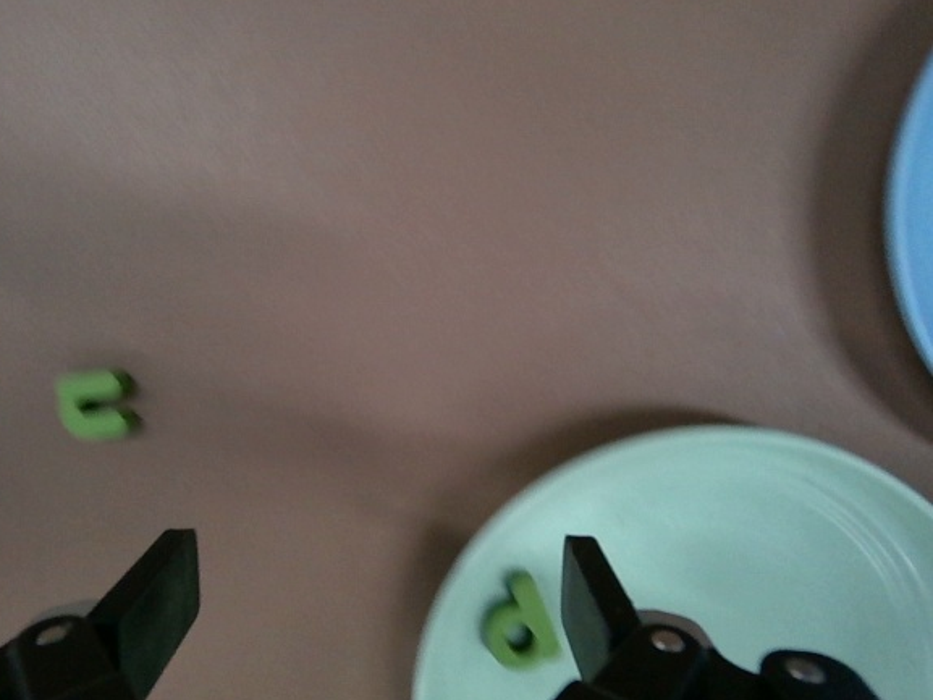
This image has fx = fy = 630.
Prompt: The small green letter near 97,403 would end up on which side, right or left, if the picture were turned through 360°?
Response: left

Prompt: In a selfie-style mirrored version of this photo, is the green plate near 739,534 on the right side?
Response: no

